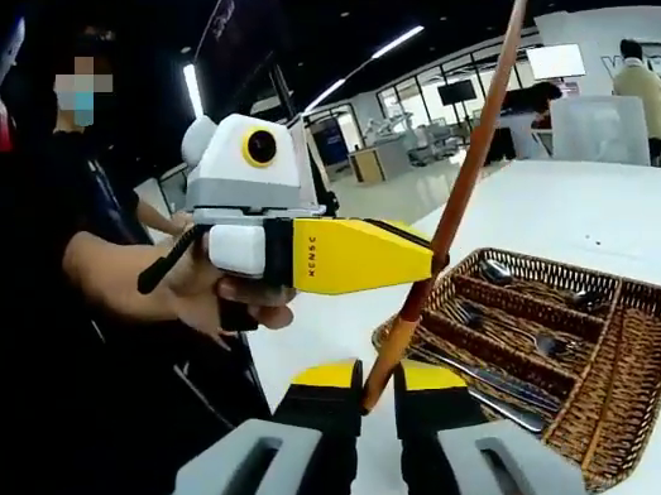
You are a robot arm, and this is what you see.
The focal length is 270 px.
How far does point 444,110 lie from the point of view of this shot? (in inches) 194.0 in from the camera.
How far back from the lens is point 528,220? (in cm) I'd say 48.9 cm.
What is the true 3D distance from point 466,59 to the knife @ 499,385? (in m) About 6.146 m apart.
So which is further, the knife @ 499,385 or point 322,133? I think point 322,133.
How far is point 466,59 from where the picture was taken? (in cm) 403.0 cm.
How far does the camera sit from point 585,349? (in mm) Its depth is about 183 mm.
